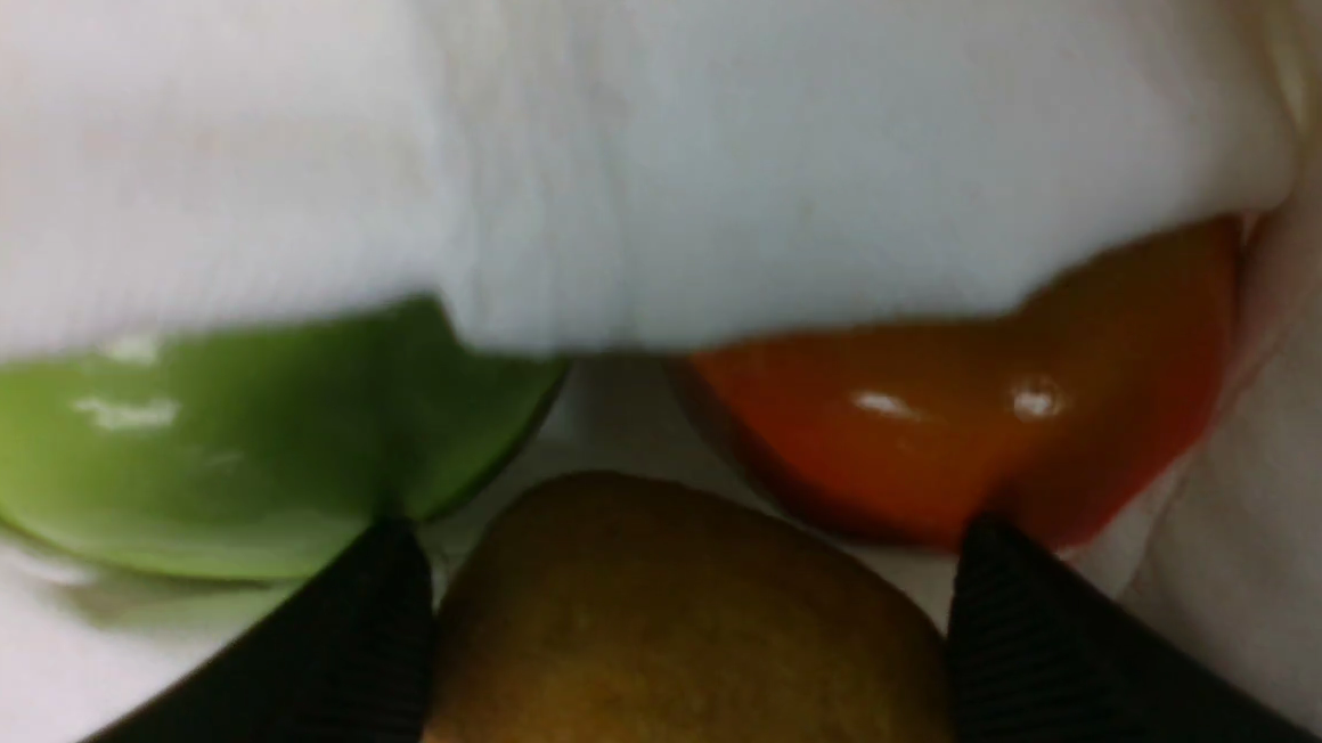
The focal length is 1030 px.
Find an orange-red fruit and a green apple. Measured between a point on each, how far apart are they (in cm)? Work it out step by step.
Orange-red fruit: pixel (963, 411), depth ~ 10.7 cm
Green apple: pixel (223, 459), depth ~ 10.3 cm
Difference in the image plane ~ 7.5 cm
Depth difference = 10.7 - 10.3 = 0.4 cm
Straight-line distance = sqrt(difference in the image plane**2 + depth difference**2) = sqrt(7.5**2 + 0.4**2) = 7.5 cm
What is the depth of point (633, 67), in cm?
9.4
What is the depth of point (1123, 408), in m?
0.110
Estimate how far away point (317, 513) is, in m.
0.108
